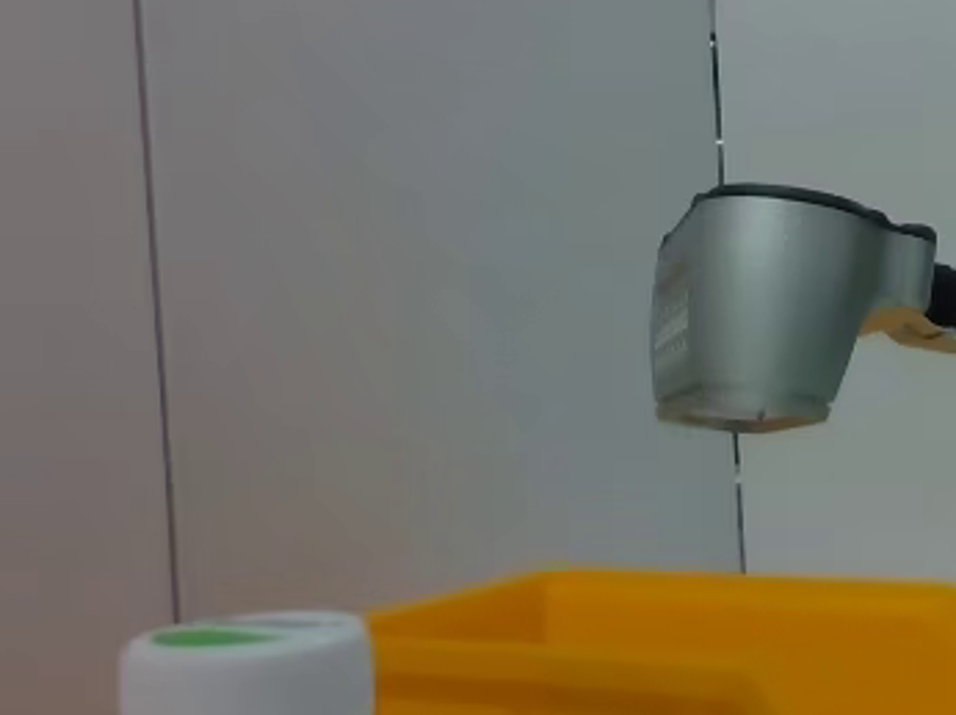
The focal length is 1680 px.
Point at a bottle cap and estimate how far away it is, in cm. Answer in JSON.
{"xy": [239, 708], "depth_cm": 20.7}
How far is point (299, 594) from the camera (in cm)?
63.3
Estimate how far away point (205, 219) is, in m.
0.605
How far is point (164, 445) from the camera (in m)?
0.585
